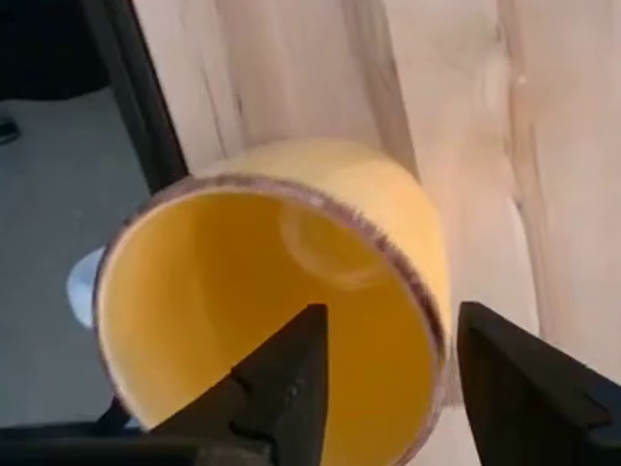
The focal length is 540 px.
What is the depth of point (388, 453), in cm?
13.3
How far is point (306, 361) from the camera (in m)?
0.079
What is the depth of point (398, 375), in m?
0.155
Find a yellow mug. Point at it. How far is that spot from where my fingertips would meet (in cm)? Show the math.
Where the fingertips would meet: at (395, 326), depth ≈ 10.9 cm
Yellow mug: at (298, 227), depth ≈ 21.6 cm
Forward = object depth - fingertip depth = 21.6 - 10.9 = 10.7 cm
Right of the fingertips ≈ -2.9 cm
Down from the fingertips ≈ -2.2 cm
Distance = √(forward² + right² + down²) = √(10.7² + (-2.9)² + (-2.2)²) = 11.3 cm
